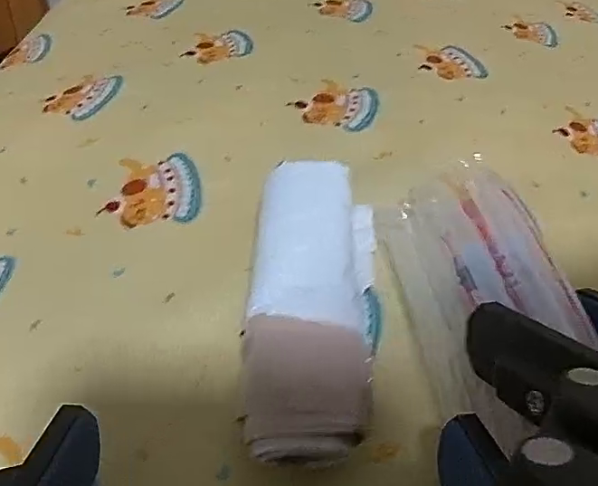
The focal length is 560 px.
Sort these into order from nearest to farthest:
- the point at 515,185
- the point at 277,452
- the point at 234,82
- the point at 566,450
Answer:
the point at 566,450, the point at 277,452, the point at 515,185, the point at 234,82

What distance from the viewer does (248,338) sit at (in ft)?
0.438

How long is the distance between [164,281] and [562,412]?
11.9cm

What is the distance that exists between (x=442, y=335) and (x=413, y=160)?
8.1 centimetres

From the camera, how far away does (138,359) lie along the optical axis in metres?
0.143

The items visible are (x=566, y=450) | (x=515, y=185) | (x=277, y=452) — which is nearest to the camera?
(x=566, y=450)

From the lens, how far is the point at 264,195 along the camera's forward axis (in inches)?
6.84

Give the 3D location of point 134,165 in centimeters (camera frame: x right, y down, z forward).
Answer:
(-6.1, -3.0, 20.2)

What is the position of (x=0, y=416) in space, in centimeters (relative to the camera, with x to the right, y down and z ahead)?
(-7.9, 4.6, 12.7)

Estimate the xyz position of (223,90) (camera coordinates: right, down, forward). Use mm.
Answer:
(-33, -68, 240)

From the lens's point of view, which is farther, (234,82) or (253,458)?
(234,82)

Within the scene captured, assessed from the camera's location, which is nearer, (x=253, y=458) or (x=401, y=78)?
(x=253, y=458)

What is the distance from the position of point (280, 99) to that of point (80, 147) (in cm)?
8.7

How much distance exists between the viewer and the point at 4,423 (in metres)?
0.126

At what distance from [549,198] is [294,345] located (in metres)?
0.122

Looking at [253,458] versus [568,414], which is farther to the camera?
[253,458]

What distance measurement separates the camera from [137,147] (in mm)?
210

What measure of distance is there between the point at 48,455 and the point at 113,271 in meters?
0.088

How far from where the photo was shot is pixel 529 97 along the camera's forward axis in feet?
0.805

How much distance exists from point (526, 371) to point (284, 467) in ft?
0.194

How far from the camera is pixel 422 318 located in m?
0.153

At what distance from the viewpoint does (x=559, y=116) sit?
0.235m

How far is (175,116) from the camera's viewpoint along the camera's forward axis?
0.224 metres
